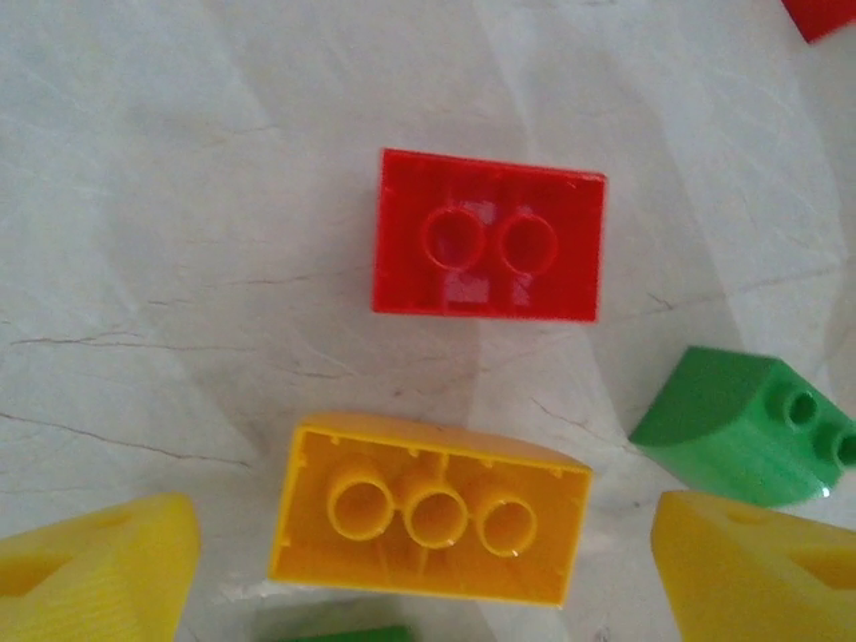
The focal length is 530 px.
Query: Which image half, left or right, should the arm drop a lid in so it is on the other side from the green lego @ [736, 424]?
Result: Left.
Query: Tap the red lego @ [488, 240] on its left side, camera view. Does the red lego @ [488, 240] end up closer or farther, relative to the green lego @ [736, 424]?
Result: Closer.
